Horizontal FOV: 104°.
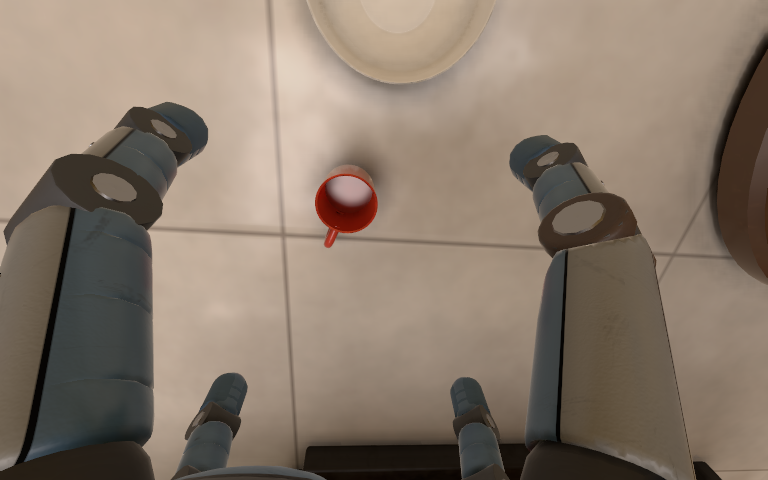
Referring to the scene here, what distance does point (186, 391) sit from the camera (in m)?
0.53

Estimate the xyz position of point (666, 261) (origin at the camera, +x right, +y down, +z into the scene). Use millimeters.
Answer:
(449, 34, 475)

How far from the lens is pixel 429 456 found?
612mm

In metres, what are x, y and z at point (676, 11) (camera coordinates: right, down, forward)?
(0.325, -0.254, 0.333)

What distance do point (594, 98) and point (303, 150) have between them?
0.36m

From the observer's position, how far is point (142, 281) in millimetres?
62

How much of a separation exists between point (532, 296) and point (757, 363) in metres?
0.53

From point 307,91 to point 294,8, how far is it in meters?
0.08

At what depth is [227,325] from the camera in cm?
47.5

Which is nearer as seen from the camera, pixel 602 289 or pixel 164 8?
pixel 602 289

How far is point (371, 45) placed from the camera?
0.32m

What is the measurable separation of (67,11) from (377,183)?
0.36 meters

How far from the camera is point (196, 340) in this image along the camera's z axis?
0.48 m

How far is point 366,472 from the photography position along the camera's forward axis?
0.58 metres

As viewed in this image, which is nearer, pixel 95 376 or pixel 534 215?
pixel 95 376

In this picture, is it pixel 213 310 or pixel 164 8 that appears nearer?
pixel 164 8

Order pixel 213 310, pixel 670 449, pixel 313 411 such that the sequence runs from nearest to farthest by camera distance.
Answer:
pixel 670 449 → pixel 213 310 → pixel 313 411

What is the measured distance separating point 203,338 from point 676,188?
745 millimetres

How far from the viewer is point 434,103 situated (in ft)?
1.17

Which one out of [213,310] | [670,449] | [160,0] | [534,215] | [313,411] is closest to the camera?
[670,449]

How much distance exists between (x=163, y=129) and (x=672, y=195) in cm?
58.6

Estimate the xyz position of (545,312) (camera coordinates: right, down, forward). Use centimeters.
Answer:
(3.7, 1.6, 6.8)

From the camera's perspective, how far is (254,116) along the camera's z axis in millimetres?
351
